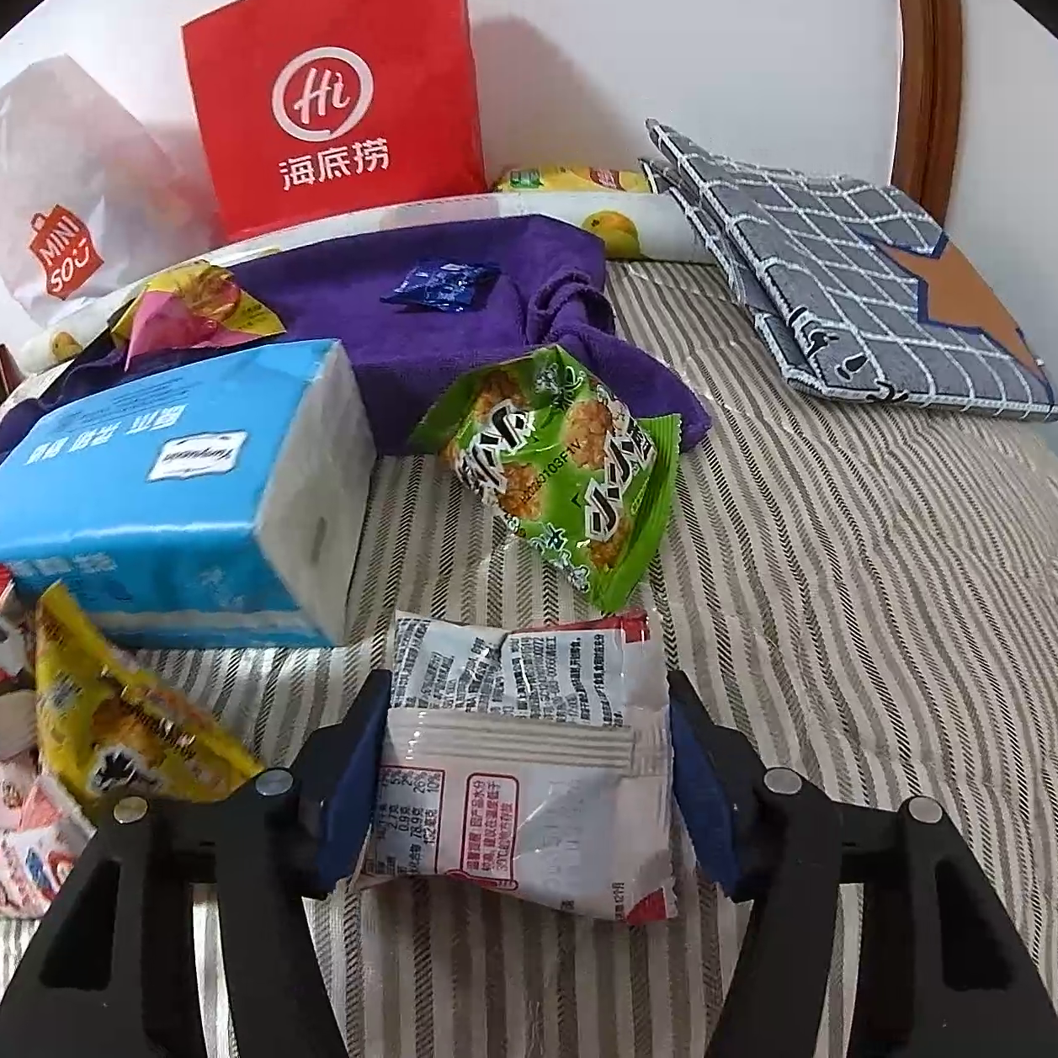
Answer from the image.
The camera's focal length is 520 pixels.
Q1. Suppose the picture is drawn on a screen starting at its top row. Which shows up first, the small blue packet at (x=439, y=286) or the green cracker packet at (x=570, y=461)?
A1. the small blue packet

Q2. Which sits closer to the frame's right border: the small blue packet at (x=439, y=286) or the blue tissue pack?
A2. the small blue packet

Q3. Which direction, as seen by the camera, would carry the blue tissue pack away from the small blue packet at (x=439, y=286) rather than toward it: left or right?
A3. left

Q4. Would a stick that only spans the distance from the camera to the green cracker packet at (x=570, y=461) be long enough to touch the small blue packet at (x=439, y=286) from the camera?
A4. no

